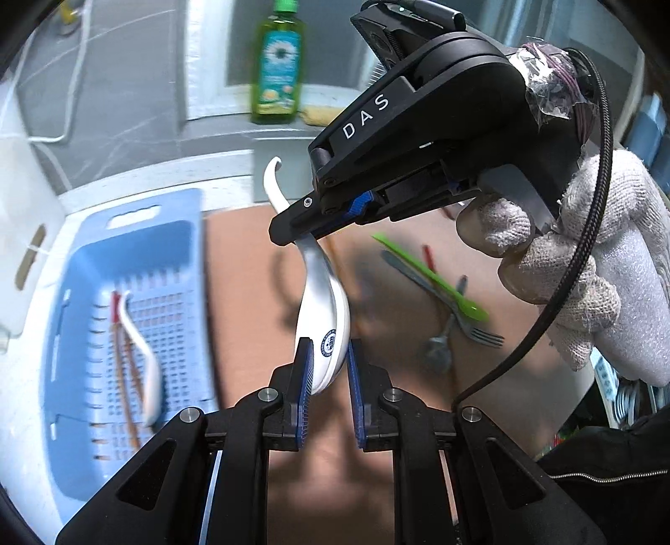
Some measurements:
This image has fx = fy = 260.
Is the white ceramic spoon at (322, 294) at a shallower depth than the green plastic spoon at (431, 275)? Yes
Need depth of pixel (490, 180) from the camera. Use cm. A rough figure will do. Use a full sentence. From the viewpoint of this photo, pixel (490, 180) is 8 cm away.
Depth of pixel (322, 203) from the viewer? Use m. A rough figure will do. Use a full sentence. From where the picture was taken, pixel (322, 203) is about 0.12 m away.
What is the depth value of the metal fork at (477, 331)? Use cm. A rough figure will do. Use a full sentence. The metal fork at (477, 331) lies at roughly 26 cm from the camera.
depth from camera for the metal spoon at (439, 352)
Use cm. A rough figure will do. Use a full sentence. In this image, the depth of the metal spoon at (439, 352) is roughly 24 cm.
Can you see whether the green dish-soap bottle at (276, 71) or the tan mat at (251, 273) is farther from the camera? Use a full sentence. When the green dish-soap bottle at (276, 71) and the tan mat at (251, 273) are compared by camera distance, the farther is the green dish-soap bottle.
